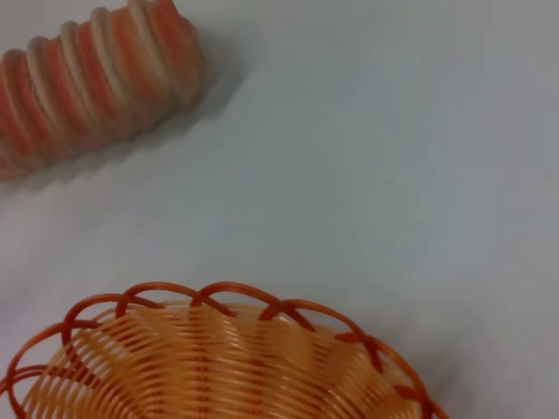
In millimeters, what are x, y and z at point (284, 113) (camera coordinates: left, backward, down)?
(0, -265, -49)

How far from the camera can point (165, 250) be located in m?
0.256

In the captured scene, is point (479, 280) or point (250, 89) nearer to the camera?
point (479, 280)

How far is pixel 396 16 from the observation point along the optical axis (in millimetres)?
268

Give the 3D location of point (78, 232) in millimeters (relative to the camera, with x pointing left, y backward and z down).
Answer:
(105, -270, 11)

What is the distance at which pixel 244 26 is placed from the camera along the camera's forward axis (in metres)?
0.287

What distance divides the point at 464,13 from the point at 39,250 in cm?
24.2

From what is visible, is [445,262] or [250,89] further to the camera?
[250,89]

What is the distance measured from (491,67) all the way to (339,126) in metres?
0.074

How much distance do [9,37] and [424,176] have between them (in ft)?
0.858

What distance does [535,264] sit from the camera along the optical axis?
216 mm

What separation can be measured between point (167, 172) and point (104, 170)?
3.6 centimetres

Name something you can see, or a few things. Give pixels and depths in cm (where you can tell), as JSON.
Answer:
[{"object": "basket", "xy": [218, 367]}, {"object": "bread", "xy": [86, 71], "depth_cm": 25.6}]

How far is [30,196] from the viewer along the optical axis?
28.3cm

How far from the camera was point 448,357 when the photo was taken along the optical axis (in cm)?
21.2

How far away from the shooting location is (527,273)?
8.48 inches

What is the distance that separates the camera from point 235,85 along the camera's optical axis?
0.907 feet
